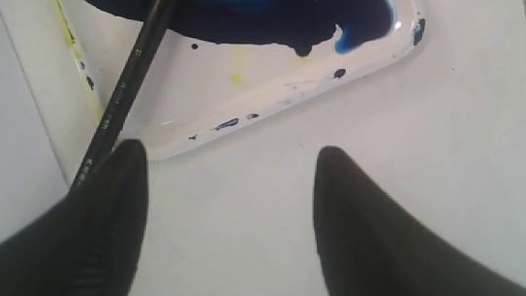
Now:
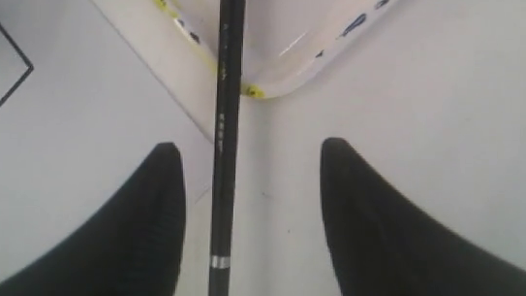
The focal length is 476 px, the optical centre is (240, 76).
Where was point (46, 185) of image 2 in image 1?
out of view
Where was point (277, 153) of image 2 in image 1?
hidden
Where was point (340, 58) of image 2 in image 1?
[205, 146]
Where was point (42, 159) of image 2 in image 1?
out of view
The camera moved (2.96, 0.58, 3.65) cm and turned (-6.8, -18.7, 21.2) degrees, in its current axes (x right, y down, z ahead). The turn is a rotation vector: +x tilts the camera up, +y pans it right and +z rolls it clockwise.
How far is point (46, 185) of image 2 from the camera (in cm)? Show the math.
Same point in image 1: out of view, so can't triangulate
Estimated depth ~ 27.6 cm
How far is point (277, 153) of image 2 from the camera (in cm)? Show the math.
Same point in image 1: hidden, so can't triangulate
Estimated depth ~ 24.3 cm
